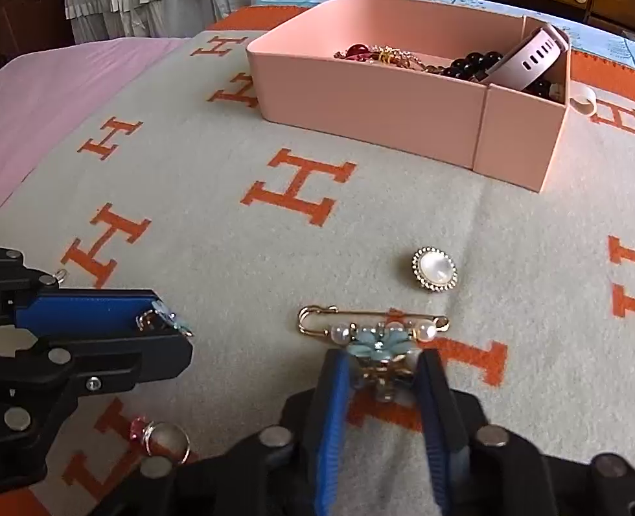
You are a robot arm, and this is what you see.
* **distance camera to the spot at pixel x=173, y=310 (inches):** 6.1
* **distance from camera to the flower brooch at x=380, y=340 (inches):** 4.9
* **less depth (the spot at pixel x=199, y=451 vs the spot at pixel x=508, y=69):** spot at pixel x=199, y=451
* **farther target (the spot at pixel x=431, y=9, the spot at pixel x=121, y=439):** spot at pixel x=431, y=9
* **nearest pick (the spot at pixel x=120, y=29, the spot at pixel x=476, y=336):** spot at pixel x=476, y=336
